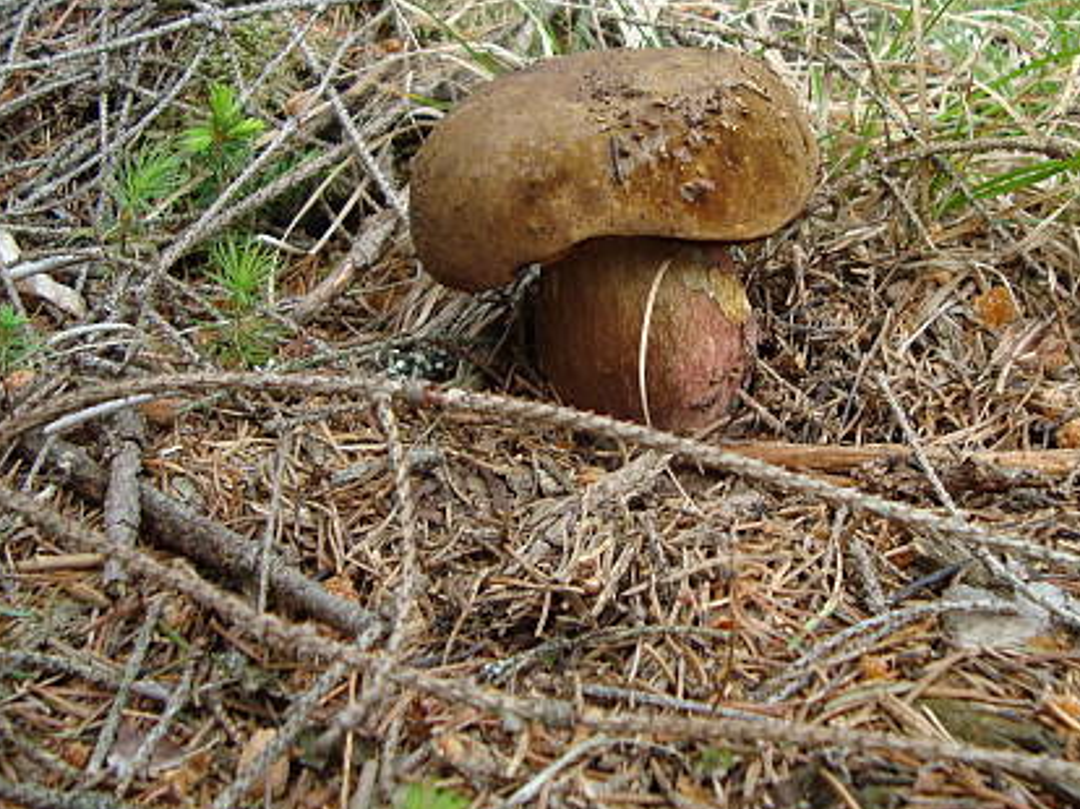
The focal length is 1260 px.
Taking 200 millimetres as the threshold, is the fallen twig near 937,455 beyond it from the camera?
Yes

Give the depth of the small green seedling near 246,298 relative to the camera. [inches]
15.7 inches

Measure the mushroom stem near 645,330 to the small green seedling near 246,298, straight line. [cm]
12.9 centimetres

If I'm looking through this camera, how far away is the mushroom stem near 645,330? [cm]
37.3 centimetres

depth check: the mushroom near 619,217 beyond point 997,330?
No

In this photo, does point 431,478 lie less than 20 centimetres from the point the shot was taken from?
No

